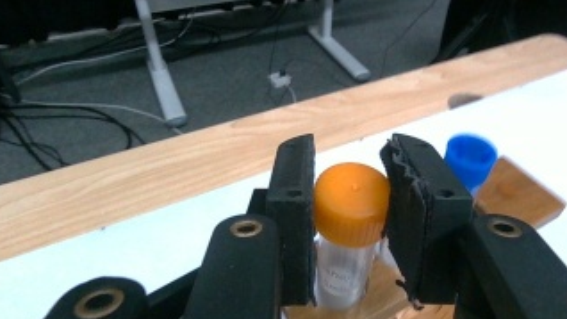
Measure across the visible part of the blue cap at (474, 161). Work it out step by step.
Real span: about 1.7 cm
Endpoints: (451, 138), (488, 175)
Apparent span = sqrt((488 - 451)^2 + (175 - 138)^2) = 52 px
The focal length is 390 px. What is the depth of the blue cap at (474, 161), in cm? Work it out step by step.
Distance = focal length * real span / apparent span = 390 * 1.7 / 52 = 12.8 cm
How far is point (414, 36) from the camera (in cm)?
189.4
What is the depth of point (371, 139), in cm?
32.4
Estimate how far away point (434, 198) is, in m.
0.07
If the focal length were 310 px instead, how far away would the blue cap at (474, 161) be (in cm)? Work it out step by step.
Distance = focal length * real span / apparent span = 310 * 1.7 / 52 = 10.1 cm
